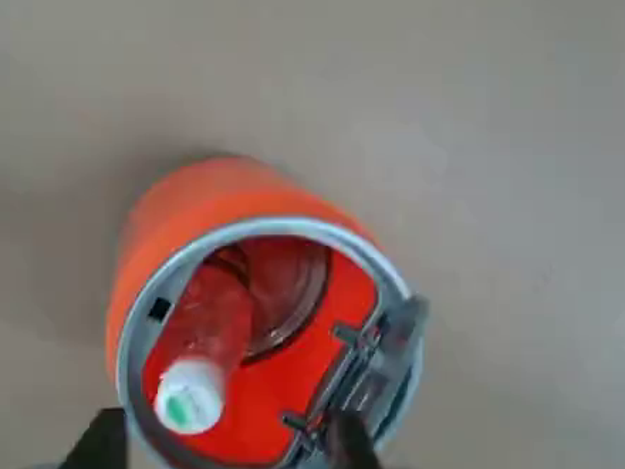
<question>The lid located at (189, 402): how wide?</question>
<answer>approx. 3.1 centimetres</answer>
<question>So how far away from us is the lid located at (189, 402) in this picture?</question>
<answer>approx. 25.4 centimetres</answer>
